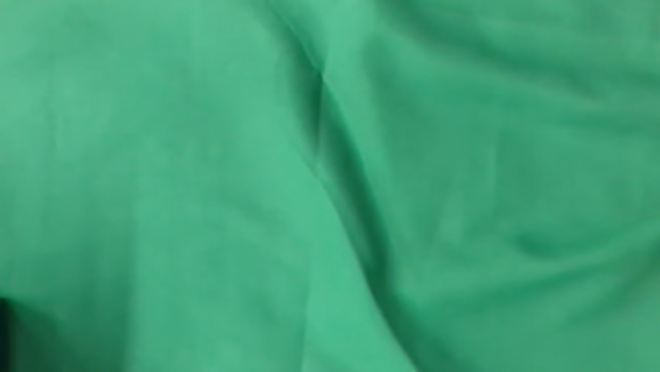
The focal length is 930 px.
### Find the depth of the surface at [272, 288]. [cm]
42.3 cm

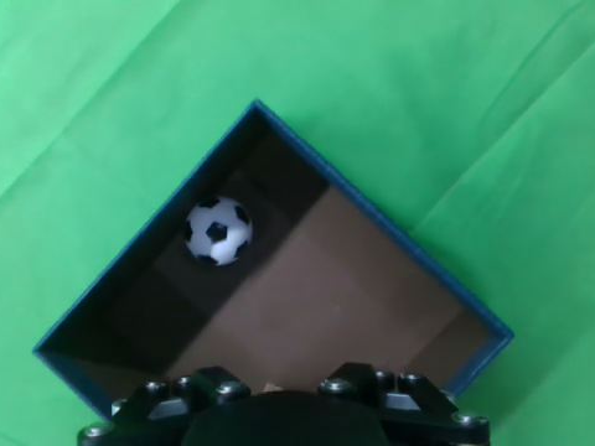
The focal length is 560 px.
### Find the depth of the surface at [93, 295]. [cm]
24.9 cm

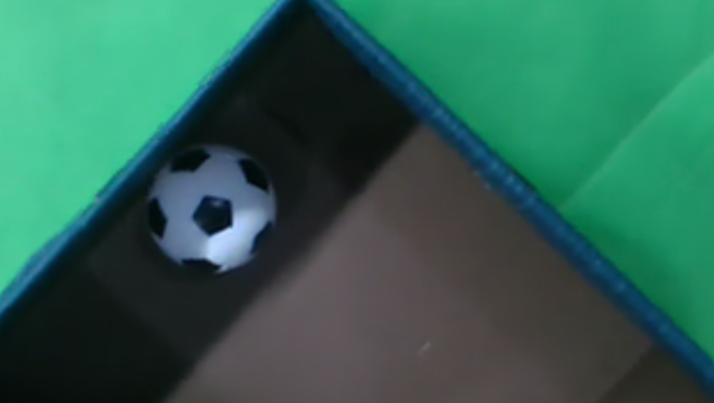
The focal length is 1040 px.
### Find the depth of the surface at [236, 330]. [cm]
30.8 cm

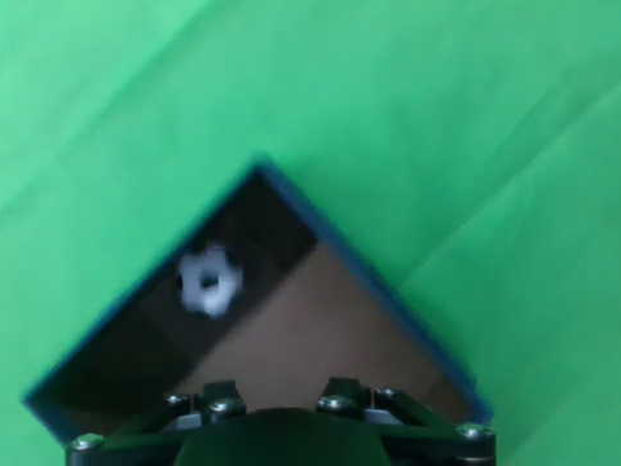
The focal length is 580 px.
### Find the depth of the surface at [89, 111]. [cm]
30.9 cm

